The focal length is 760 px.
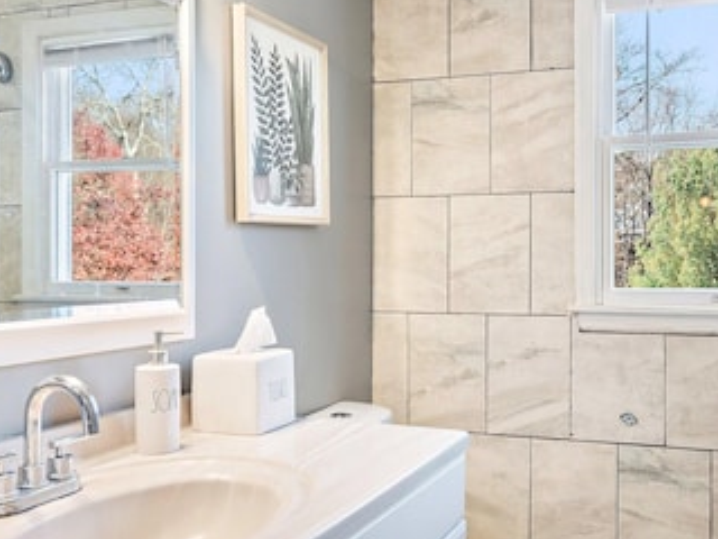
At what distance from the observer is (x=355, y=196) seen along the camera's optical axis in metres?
2.34

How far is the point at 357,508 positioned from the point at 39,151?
79 centimetres

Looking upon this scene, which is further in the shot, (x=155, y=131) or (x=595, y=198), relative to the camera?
(x=595, y=198)

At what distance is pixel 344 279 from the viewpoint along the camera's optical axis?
2.26m

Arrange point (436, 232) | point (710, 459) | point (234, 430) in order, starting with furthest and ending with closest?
point (436, 232) → point (710, 459) → point (234, 430)

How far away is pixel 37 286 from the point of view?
134 cm

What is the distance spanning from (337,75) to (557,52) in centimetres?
64

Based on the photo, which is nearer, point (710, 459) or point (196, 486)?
point (196, 486)

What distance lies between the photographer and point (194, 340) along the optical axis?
5.45ft

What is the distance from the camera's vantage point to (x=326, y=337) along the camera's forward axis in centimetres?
217

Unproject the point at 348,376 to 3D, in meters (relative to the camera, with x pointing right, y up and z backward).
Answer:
(-0.02, -0.32, -2.28)

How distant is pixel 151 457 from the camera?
4.61 feet

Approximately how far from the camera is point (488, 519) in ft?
7.33

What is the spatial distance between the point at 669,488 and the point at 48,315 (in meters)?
1.61

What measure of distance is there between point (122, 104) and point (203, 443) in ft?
2.16

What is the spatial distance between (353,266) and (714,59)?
121 centimetres

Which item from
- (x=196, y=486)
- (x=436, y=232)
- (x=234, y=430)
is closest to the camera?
(x=196, y=486)

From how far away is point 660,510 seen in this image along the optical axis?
200cm

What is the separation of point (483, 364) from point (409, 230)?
1.57ft

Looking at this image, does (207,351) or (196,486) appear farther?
(207,351)

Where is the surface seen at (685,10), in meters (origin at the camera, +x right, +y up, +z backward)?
(0.94, 0.74, -2.08)

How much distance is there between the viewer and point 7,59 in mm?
1296

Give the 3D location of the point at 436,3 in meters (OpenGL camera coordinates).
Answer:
(0.25, 0.81, -2.34)
